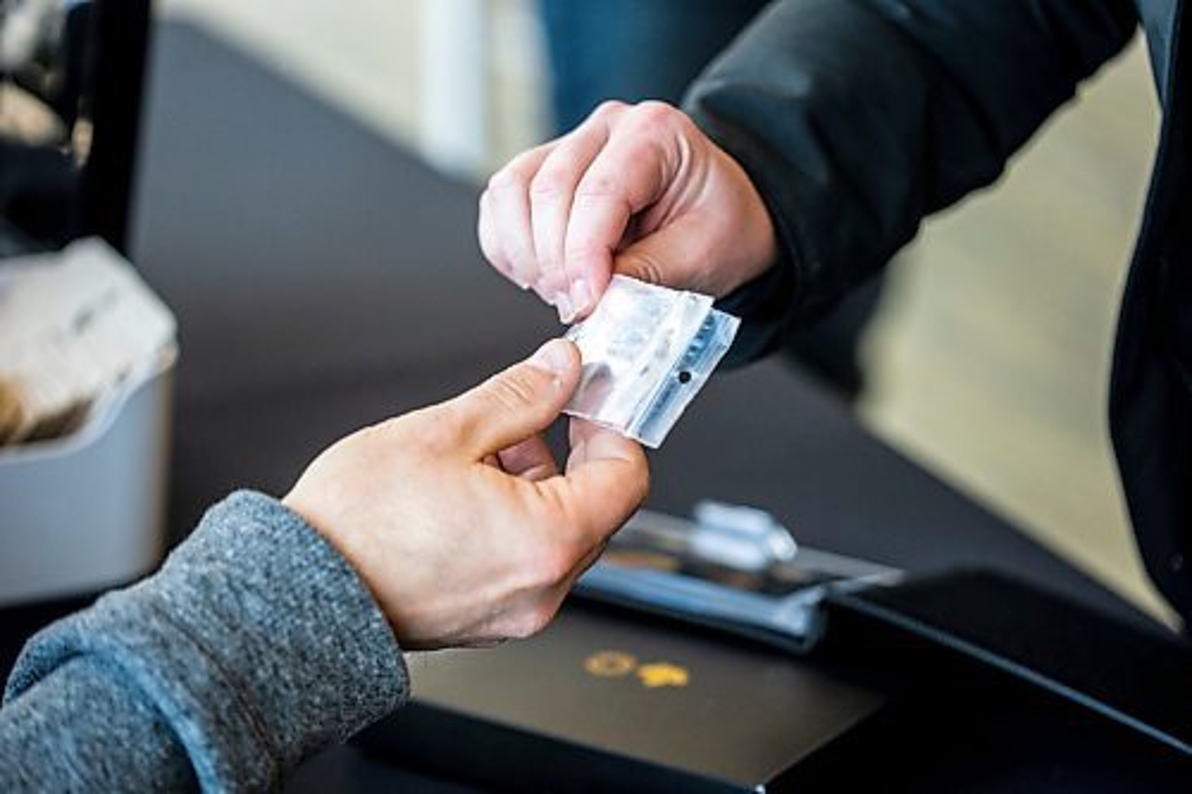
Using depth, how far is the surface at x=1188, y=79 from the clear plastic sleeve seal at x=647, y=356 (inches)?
8.0 in
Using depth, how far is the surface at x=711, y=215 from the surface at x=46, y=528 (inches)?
9.2 in
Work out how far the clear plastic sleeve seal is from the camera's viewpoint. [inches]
31.0 in
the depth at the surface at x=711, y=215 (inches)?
35.4 in
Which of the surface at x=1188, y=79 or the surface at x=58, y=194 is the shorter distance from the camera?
The surface at x=1188, y=79
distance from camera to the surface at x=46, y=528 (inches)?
37.8 in
